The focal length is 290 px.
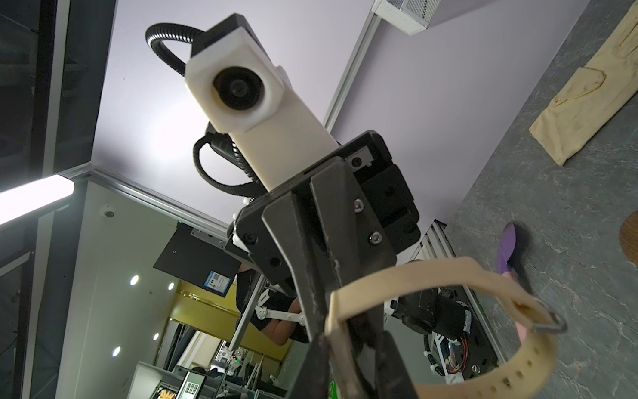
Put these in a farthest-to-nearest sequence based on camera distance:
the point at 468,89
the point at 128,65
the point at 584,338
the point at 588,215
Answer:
1. the point at 128,65
2. the point at 468,89
3. the point at 588,215
4. the point at 584,338

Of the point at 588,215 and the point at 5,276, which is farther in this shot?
the point at 5,276

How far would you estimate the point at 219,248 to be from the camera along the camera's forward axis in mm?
960

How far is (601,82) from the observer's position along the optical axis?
404 mm

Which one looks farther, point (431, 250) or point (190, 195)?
point (190, 195)

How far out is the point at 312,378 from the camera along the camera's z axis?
0.256ft

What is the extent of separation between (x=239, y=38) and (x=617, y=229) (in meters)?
0.45

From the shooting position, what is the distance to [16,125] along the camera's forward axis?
1.99 metres

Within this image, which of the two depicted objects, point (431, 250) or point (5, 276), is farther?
point (5, 276)

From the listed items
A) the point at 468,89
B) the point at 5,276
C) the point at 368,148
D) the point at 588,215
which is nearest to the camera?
the point at 368,148

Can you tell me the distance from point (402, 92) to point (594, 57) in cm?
35.0

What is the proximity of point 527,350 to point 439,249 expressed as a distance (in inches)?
25.53

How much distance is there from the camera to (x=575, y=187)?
0.39 m

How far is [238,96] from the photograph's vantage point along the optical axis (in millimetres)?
134

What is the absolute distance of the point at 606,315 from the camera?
0.30m

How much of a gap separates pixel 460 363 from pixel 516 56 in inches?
23.86

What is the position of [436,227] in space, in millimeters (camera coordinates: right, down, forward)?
(322, 68, 758)

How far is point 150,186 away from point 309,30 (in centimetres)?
56.2

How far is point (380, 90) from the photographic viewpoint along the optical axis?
0.66 m

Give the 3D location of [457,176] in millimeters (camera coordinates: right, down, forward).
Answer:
(356, -55, 705)

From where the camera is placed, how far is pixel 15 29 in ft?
5.89

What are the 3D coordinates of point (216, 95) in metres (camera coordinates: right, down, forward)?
(-0.043, -0.042, 0.128)

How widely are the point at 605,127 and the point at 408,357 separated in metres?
0.56
